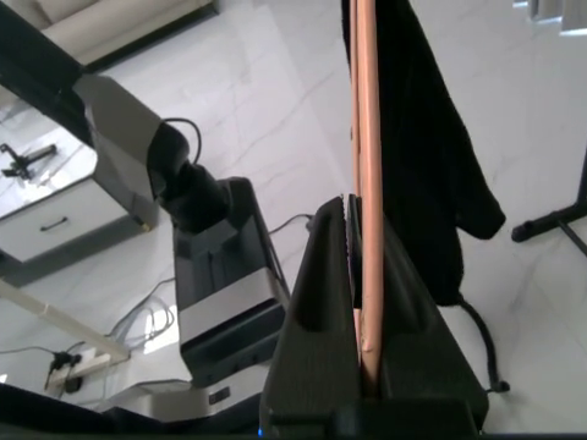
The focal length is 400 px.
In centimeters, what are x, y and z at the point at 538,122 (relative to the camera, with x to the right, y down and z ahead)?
(89.8, -35.7, 140.1)

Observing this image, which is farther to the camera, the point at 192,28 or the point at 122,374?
the point at 192,28

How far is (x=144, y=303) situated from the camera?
162.7 cm

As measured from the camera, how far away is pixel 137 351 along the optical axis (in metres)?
1.489

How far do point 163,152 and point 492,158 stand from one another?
1.251m

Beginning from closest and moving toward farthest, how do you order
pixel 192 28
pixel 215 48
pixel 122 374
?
pixel 122 374 → pixel 215 48 → pixel 192 28

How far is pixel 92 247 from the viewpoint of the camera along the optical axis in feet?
6.775

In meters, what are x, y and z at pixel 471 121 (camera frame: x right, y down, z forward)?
(0.707, -0.391, 1.538)

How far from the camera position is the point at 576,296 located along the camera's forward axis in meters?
0.998

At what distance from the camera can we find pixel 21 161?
1848 millimetres

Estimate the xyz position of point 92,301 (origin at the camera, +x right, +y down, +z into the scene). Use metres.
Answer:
(-0.885, 0.359, 1.790)

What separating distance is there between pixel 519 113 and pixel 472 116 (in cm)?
16.7

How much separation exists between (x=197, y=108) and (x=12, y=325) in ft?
5.105

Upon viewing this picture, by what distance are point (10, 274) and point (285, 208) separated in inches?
58.66

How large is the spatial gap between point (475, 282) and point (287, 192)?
0.846m

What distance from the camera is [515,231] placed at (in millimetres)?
1153

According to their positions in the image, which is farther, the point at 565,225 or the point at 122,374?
the point at 122,374

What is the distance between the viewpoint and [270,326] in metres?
0.492

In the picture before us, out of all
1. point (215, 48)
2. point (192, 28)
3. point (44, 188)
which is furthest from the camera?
point (192, 28)

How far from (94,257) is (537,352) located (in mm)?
1901

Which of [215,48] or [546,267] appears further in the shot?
[215,48]

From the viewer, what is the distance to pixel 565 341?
37.28 inches

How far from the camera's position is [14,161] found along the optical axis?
75.38 inches
